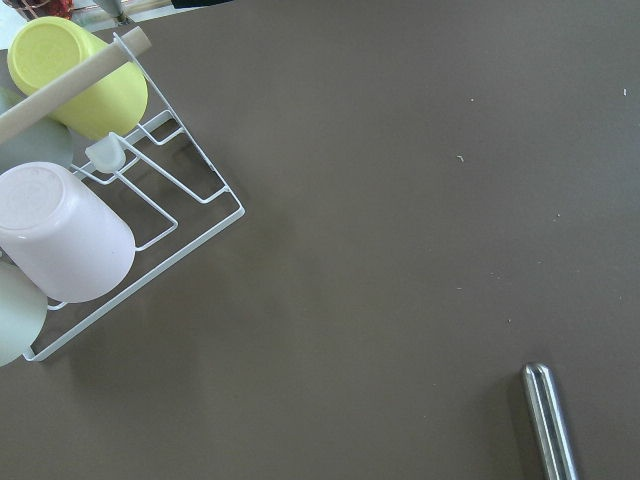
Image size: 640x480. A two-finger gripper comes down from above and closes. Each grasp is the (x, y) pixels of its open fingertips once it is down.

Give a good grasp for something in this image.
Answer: [[113, 199], [137, 137]]

